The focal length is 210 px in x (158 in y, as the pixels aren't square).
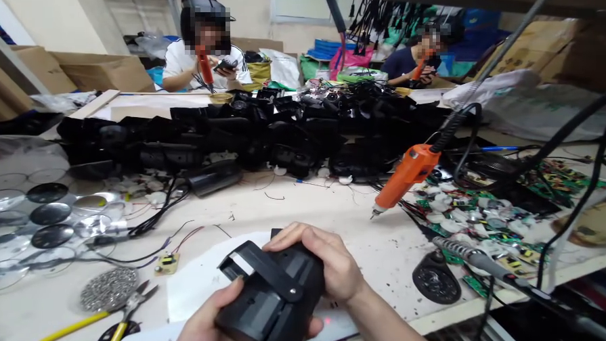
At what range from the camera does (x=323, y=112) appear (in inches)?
31.00

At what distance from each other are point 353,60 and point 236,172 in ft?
7.884

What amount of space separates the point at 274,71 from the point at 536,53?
222.0cm

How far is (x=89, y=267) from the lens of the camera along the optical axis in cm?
33.6

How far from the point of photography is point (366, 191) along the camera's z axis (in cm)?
53.0

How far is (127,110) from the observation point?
2.702 ft

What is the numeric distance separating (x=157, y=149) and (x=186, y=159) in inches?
2.81

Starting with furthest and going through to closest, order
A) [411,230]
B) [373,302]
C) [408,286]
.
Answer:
[411,230]
[408,286]
[373,302]

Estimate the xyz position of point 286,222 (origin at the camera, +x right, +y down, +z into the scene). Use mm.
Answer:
(-34, 138, 440)

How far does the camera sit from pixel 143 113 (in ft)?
2.595

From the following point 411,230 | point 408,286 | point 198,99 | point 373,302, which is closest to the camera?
point 373,302

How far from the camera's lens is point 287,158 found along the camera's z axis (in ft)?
1.845

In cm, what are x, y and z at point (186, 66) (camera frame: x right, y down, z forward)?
(-59.9, -71.6, 105.4)

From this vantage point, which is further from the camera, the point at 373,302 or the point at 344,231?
the point at 344,231

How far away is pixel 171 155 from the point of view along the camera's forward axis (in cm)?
45.6

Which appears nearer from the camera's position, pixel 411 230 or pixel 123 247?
pixel 123 247

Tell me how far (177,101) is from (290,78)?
199.2 cm

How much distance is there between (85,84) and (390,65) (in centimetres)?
175.6

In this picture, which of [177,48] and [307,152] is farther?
[177,48]

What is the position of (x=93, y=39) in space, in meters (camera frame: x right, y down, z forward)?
(-1.181, -0.981, 1.124)

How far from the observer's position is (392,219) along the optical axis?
0.467m

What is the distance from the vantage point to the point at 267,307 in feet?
0.611

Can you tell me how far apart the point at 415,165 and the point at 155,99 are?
1.103 meters
